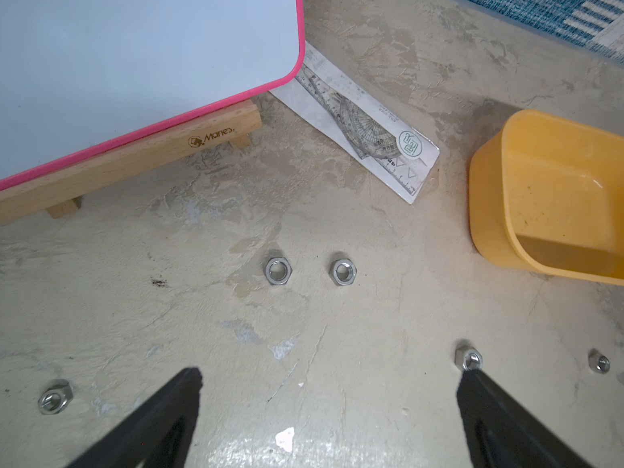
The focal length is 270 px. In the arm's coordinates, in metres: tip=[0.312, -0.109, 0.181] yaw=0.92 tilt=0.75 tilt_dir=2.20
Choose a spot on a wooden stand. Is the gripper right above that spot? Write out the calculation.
Wooden stand: at (127, 160)
Spot straight below the gripper: (289, 332)
Offset right in the image ≈ -0.123 m
Offset up in the image ≈ 0.117 m
Image right, in the arm's axes = (cos(yaw), sin(yaw)) = (cos(0.92), sin(0.92)) = (0.606, 0.796)
Image up, in the arm's axes = (-sin(yaw), cos(yaw)) = (-0.796, 0.606)
Move = offset right * image right + offset up * image up = -0.123 * (0.606, 0.796) + 0.117 * (-0.796, 0.606) = (-0.168, -0.027) m
Target = tip + move = (0.312, -0.109) + (-0.168, -0.027) = (0.144, -0.136) m
Length of the move = sqrt((-0.168)^2 + (-0.027)^2) = 0.170 m
Lined up (within 0.02 m)? 0.170 >= 0.02, so no
